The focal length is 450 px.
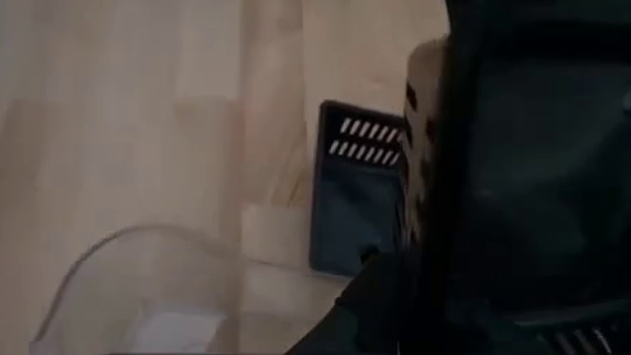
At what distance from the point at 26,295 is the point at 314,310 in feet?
0.545

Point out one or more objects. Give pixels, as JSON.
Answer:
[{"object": "basket", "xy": [579, 180]}]

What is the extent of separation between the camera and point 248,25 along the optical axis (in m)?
0.393

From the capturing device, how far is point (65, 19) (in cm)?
34.3

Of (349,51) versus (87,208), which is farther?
(349,51)

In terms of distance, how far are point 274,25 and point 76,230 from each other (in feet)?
0.757

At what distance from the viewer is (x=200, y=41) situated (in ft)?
1.215

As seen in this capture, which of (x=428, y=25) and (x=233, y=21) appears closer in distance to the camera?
(x=233, y=21)

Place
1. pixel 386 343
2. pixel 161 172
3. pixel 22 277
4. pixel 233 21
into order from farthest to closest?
1. pixel 233 21
2. pixel 161 172
3. pixel 22 277
4. pixel 386 343

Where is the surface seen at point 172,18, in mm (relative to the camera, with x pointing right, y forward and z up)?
(-112, 372, 126)

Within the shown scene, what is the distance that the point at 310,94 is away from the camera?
380mm

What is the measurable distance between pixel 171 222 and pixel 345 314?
0.251m

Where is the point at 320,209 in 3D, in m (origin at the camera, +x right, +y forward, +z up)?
(0.005, 0.332, -0.024)

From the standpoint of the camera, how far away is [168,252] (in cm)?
29.2

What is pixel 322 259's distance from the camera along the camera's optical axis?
0.317 meters

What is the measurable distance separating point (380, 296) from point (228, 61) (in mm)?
325

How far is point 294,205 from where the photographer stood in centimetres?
33.2

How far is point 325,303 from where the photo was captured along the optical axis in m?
0.306
